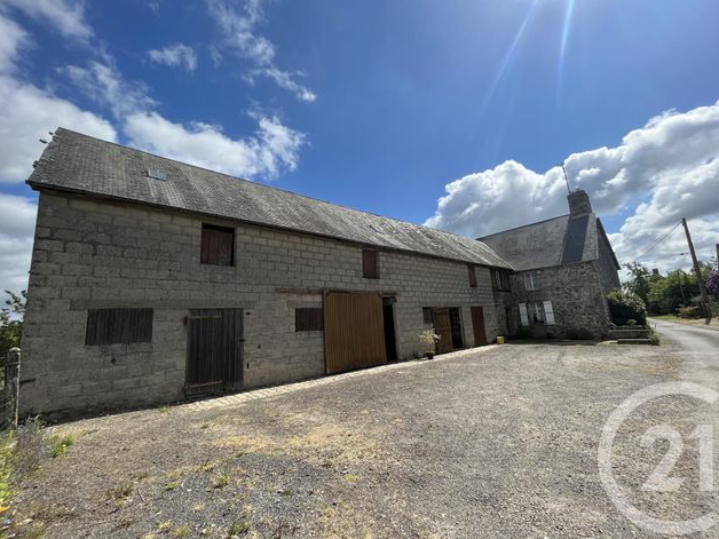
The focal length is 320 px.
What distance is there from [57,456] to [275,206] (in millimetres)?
8716

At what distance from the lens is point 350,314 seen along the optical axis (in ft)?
37.3

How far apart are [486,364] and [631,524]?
8.49 meters

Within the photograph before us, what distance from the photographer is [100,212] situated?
714 cm

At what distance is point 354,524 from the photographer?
8.87 feet

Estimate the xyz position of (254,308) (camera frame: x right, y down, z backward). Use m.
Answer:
(-2.90, 1.09, -9.00)

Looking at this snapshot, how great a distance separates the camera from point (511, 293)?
20213mm

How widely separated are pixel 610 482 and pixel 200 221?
9182 mm

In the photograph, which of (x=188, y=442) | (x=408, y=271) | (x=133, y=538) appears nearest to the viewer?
(x=133, y=538)

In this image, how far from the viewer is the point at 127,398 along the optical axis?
22.5ft

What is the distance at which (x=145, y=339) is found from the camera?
7204 mm

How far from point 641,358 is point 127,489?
13.3 meters

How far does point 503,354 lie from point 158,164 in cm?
1420

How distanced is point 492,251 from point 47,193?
22.7m

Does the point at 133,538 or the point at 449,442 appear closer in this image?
the point at 133,538

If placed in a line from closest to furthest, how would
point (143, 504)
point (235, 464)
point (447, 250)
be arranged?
point (143, 504) < point (235, 464) < point (447, 250)

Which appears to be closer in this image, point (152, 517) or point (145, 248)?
point (152, 517)

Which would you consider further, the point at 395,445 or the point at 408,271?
the point at 408,271

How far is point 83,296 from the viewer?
6636 mm

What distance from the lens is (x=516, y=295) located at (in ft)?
65.8

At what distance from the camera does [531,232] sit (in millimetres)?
22468

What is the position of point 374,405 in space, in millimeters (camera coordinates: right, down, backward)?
(314, 2698, -6369)

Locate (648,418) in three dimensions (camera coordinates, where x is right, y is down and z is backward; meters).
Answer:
(4.41, 2.27, -4.88)
